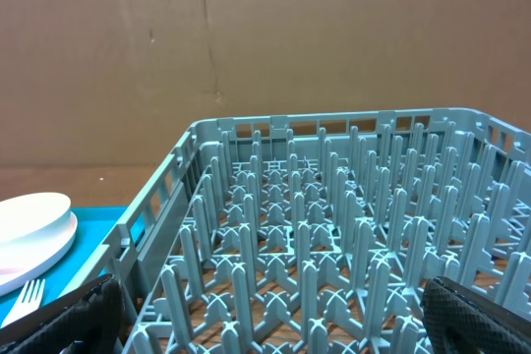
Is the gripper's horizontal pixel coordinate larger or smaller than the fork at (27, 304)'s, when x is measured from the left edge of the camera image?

larger

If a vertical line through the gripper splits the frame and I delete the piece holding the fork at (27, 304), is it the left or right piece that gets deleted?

left

